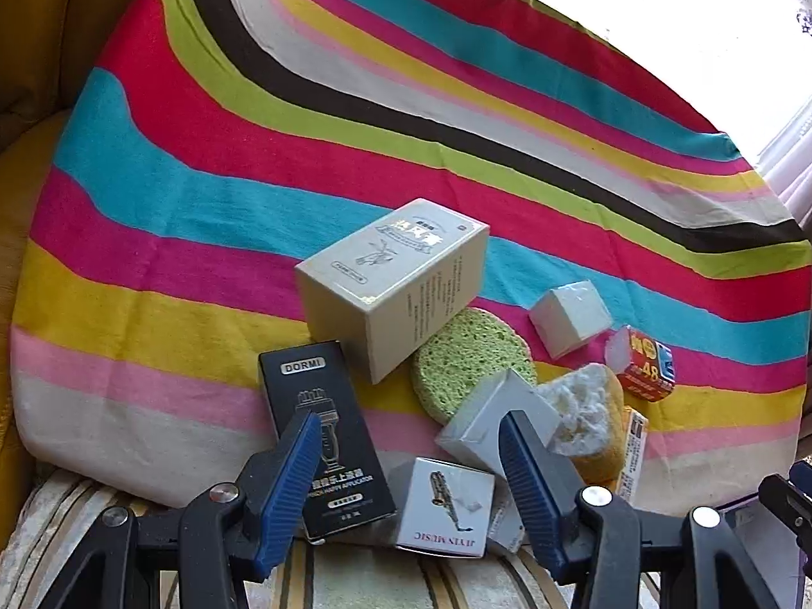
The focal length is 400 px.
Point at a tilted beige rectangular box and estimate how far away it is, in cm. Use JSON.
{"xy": [395, 280], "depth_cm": 17.3}
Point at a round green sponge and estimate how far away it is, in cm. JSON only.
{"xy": [466, 366], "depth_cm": 22.0}
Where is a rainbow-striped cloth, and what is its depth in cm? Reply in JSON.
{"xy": [222, 228], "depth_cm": 23.0}
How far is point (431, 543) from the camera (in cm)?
14.2
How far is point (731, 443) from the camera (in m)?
0.29
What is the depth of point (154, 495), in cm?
14.7
